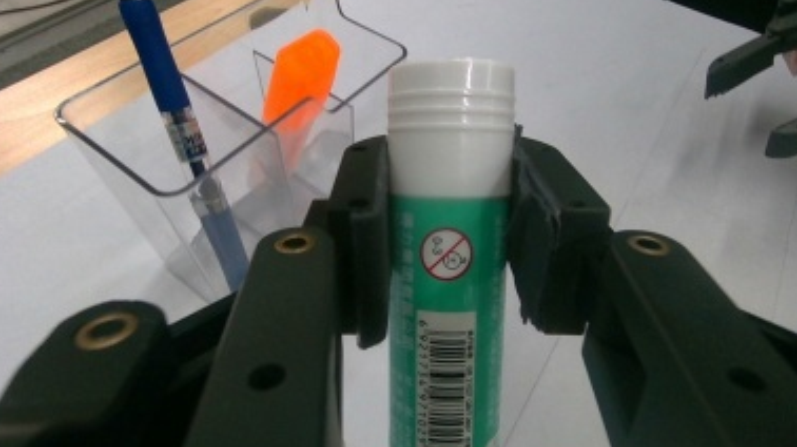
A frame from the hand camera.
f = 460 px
If this photo were mirrored left-to-right, would the orange highlighter at pixel (x=304, y=68) then appear to the left of the blue pen at pixel (x=138, y=7)?
Yes
If some code reports x(the orange highlighter at pixel (x=304, y=68)) < x(the blue pen at pixel (x=138, y=7)) for this photo, which way across the image, right or left, does its x-axis run?
Left
